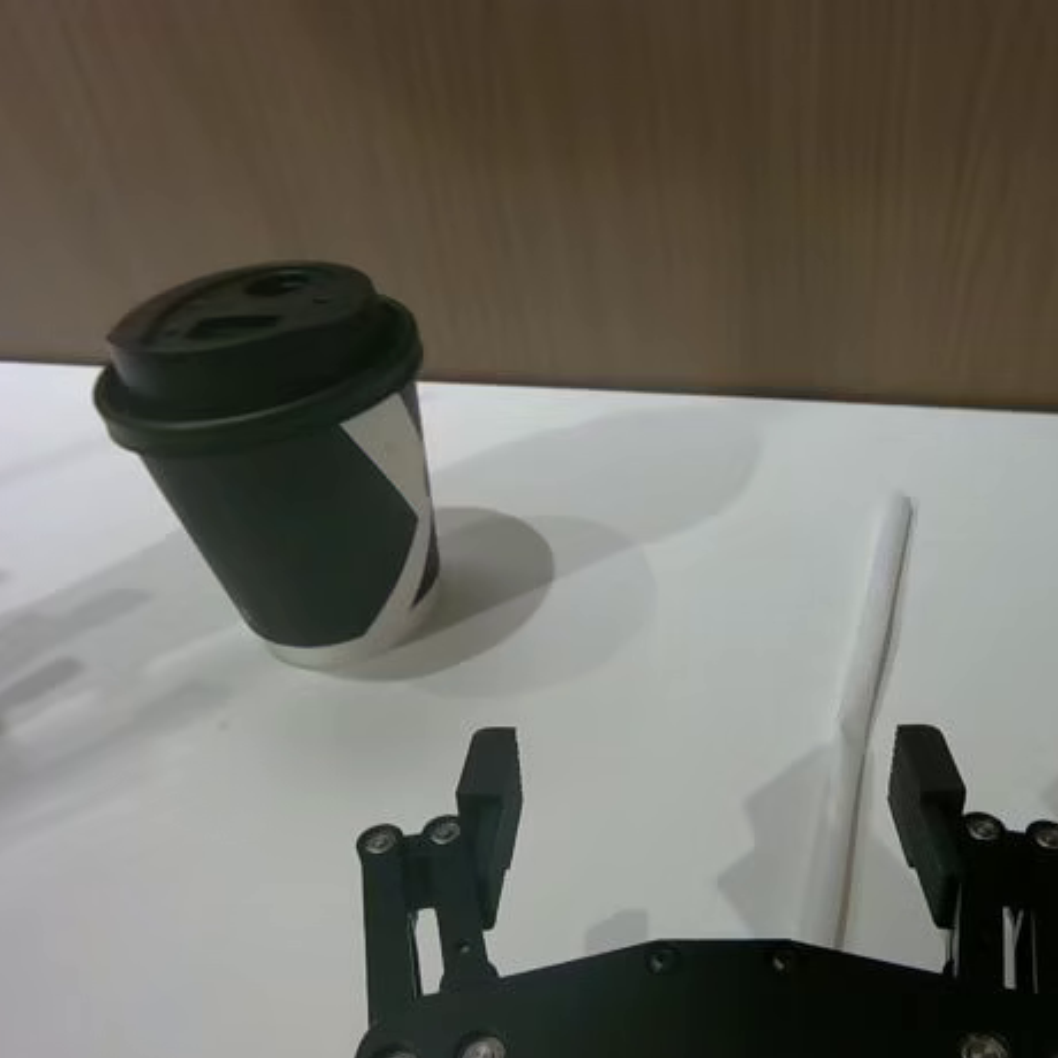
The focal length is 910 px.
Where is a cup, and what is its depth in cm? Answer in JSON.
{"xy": [286, 470], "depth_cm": 23.8}
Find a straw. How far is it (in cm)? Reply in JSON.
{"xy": [872, 612], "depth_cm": 29.5}
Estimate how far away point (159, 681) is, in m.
0.29
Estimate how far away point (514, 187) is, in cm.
39.1
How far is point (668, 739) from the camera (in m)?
0.26
